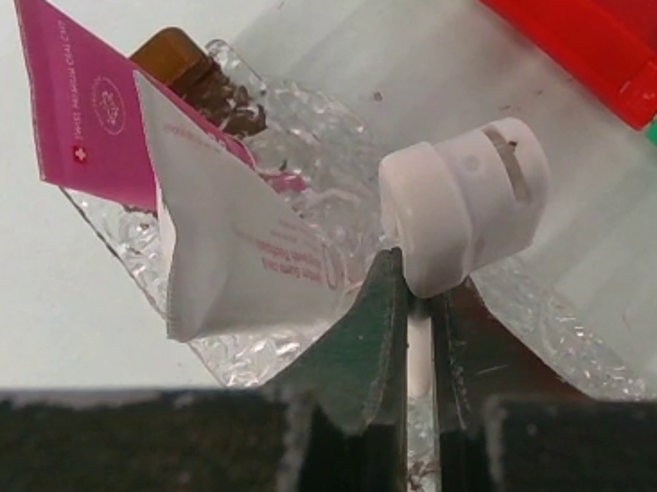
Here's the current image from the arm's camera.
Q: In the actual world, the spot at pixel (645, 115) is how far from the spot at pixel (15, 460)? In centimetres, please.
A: Around 26.5 cm.
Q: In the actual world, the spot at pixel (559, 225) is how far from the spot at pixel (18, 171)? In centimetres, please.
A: Around 24.4 cm.
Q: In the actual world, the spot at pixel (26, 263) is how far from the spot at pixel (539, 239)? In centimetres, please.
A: Around 22.4 cm.
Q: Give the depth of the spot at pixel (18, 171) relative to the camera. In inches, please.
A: Around 13.4 in.
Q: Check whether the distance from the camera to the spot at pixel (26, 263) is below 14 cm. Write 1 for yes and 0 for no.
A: 0
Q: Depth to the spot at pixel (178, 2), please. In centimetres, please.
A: Around 34.1 cm.
